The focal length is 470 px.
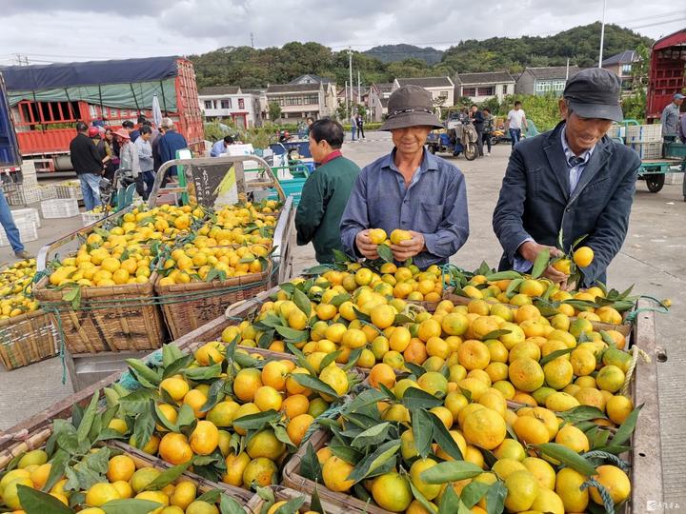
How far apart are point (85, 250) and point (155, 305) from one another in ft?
3.32

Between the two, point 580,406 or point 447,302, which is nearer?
point 580,406

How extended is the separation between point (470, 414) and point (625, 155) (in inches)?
69.5

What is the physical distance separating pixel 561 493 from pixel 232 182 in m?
4.42

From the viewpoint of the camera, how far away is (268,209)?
188 inches

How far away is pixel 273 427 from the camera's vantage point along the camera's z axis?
138 centimetres

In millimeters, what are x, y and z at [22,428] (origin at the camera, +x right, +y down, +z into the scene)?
(-1086, 582, 1606)

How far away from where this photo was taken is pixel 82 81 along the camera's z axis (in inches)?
592

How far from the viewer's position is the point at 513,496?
1.09 m

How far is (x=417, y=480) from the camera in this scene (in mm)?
1136

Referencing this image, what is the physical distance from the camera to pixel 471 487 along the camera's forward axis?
43.3 inches

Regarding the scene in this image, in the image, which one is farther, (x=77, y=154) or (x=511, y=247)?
(x=77, y=154)

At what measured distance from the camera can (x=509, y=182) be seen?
8.43 feet

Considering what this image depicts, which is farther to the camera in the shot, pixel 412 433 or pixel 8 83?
pixel 8 83

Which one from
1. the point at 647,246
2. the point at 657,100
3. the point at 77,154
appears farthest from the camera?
the point at 657,100

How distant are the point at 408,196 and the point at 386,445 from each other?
1.68 meters

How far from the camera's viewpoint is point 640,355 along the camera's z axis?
5.31 ft

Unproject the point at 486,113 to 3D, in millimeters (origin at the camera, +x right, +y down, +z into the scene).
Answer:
(5752, -5752, 19031)

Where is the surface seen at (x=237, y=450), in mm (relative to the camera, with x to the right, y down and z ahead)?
(-307, 566, 1386)

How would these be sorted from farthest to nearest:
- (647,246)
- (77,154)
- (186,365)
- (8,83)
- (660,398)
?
(8,83) > (77,154) > (647,246) > (660,398) > (186,365)

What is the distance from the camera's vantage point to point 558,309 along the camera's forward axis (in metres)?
1.91

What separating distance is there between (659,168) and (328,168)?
8824 mm

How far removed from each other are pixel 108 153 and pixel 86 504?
35.9 ft
